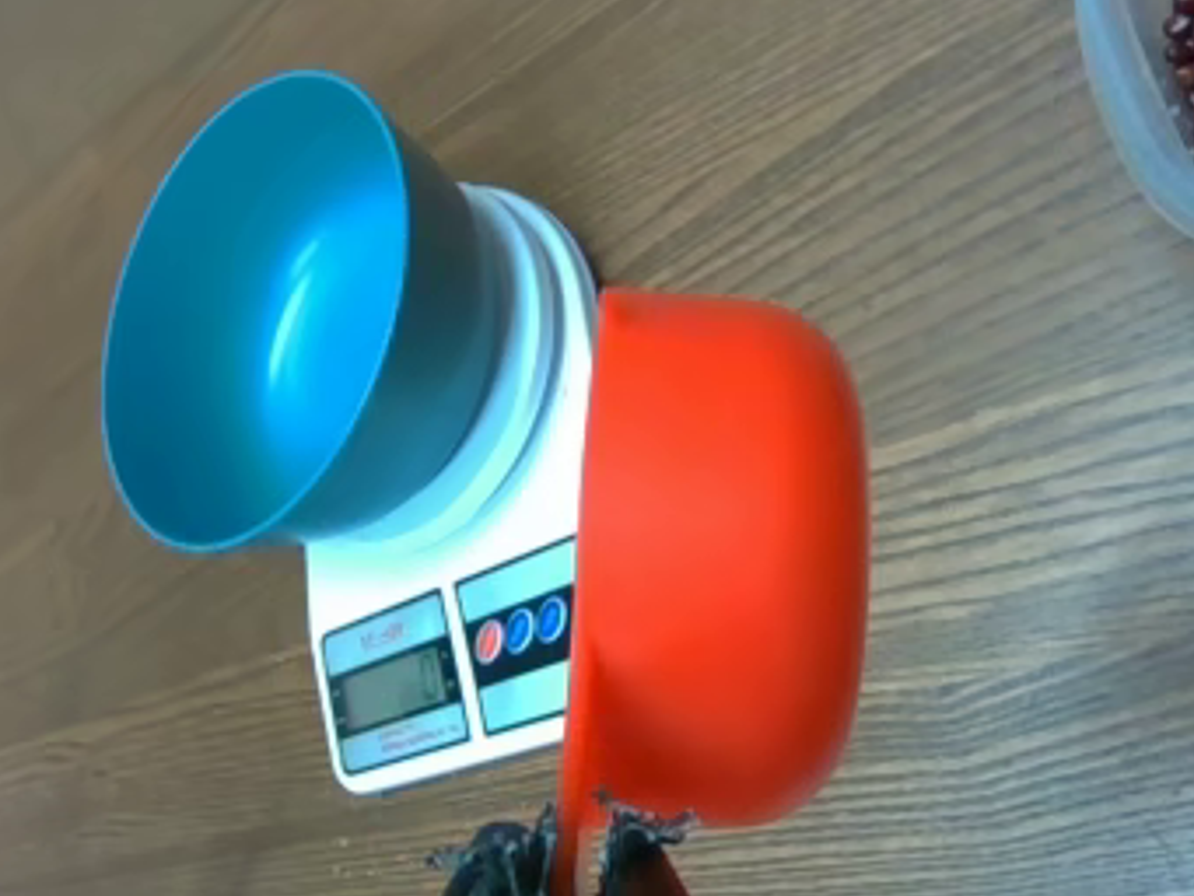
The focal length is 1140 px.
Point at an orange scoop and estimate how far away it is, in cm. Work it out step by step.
Location: (726, 509)
Edge pixels: (576, 607), (862, 627)
Size in pixels = √((862 - 576)² + (627 - 607)²) = 287 px
Actual size ≈ 2.6 cm
Depth = focal length · actual size / size in pixels = 1140 · 2.6 / 287 = 10.3 cm
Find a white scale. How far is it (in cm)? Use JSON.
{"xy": [446, 582], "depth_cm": 40.7}
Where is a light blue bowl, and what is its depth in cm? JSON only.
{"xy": [306, 320], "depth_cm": 45.6}
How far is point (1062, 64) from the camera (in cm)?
32.9
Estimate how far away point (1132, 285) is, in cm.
30.4
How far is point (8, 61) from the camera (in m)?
0.648
